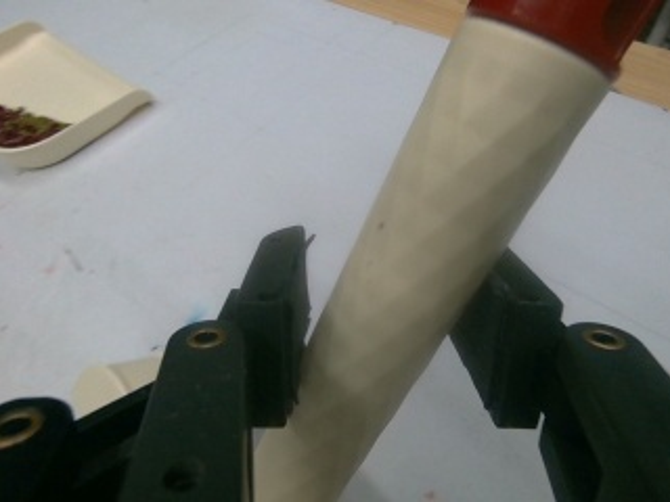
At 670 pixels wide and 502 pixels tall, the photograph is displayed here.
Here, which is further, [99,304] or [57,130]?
[57,130]

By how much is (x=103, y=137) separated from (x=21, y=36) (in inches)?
6.84

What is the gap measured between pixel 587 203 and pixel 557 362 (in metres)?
0.20

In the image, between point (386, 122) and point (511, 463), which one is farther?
point (386, 122)

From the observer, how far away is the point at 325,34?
14.16 inches

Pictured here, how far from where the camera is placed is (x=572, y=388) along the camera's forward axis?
6.4 cm

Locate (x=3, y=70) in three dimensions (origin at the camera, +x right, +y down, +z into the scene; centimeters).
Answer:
(-27.8, -15.2, 38.2)

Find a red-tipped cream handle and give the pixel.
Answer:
[440,229]

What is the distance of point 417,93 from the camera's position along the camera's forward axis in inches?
12.04

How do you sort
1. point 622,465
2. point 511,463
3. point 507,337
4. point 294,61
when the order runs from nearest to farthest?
point 622,465, point 507,337, point 511,463, point 294,61

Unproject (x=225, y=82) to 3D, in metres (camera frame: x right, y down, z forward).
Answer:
(-0.081, -0.124, 0.335)

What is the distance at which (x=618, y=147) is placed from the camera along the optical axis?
0.26 meters

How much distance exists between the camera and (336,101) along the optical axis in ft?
1.01

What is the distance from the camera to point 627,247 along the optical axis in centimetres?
21.9

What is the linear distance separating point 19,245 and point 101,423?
0.25 m

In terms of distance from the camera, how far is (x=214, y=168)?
28.3cm

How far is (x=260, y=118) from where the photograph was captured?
307mm

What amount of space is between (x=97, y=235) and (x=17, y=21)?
310 millimetres
